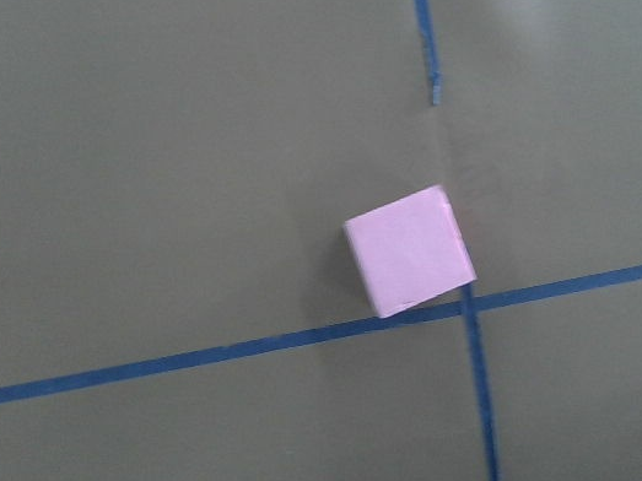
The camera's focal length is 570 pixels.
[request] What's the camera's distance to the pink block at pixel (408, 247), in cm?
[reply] 33.6 cm
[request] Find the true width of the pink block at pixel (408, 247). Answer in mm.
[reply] 63 mm
